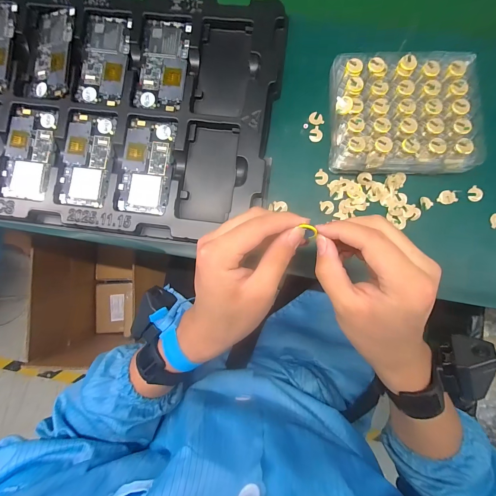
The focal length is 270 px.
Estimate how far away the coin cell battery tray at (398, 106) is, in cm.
34.0
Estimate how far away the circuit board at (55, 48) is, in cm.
37.1
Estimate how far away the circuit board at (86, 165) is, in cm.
36.4
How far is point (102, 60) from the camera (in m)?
0.368
